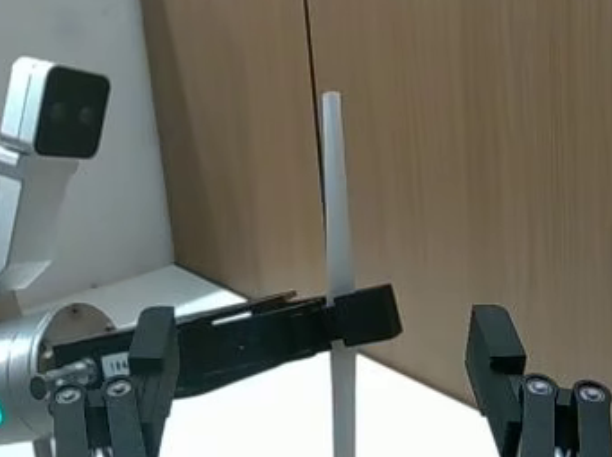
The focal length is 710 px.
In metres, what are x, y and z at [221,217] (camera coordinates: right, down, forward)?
(-0.109, -0.015, 0.906)

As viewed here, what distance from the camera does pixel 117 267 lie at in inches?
40.48

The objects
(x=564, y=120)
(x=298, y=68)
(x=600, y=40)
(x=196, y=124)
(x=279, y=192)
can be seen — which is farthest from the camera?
(x=196, y=124)

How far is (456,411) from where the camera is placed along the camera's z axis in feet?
1.97

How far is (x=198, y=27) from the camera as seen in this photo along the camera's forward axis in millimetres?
830

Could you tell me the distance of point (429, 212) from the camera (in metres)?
0.59

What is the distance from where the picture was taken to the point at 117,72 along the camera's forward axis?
3.132 ft

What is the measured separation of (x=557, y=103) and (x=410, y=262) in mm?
211

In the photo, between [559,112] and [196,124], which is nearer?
[559,112]

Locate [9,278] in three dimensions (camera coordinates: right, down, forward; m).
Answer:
(-0.139, 0.024, 0.328)

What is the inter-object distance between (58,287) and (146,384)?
2.920ft

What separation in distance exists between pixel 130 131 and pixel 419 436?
61.6 centimetres

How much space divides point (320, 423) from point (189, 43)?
0.49m

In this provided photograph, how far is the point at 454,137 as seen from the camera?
0.55 meters

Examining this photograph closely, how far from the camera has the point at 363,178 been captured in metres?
0.65

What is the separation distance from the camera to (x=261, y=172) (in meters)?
0.80

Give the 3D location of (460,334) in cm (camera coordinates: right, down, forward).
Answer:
(12.8, 8.7, 60.3)

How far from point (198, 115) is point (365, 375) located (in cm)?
40.6

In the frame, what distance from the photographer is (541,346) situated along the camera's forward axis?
1.763 ft

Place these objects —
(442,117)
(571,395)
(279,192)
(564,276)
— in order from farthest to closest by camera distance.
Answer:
(279,192) → (442,117) → (564,276) → (571,395)

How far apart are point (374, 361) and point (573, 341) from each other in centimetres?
22.6

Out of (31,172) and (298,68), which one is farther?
(298,68)

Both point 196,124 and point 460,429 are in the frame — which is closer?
point 460,429
